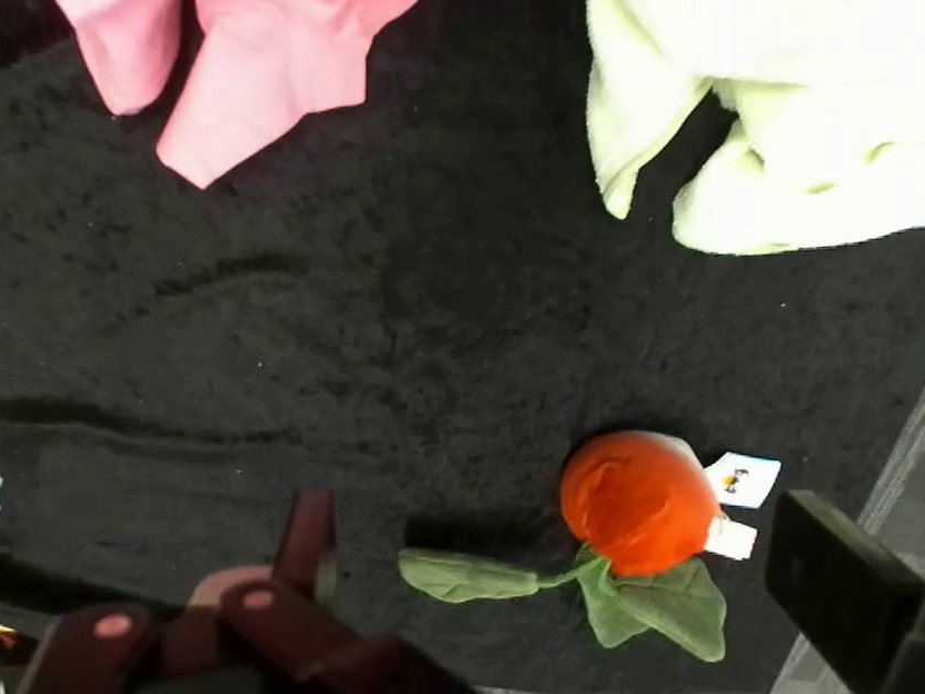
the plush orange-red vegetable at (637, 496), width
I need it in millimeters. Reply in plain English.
In reality, the plush orange-red vegetable at (637, 496) is 80 millimeters wide.
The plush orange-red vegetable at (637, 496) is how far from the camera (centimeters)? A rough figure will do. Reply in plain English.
Measured from the camera, the plush orange-red vegetable at (637, 496) is 45 centimeters away.
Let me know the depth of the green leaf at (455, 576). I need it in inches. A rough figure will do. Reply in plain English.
From the viewpoint of this photo, the green leaf at (455, 576) is 19 inches away.
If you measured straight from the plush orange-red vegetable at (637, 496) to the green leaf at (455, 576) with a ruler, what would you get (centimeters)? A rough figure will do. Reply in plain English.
distance from the plush orange-red vegetable at (637, 496) to the green leaf at (455, 576) is roughly 12 centimeters
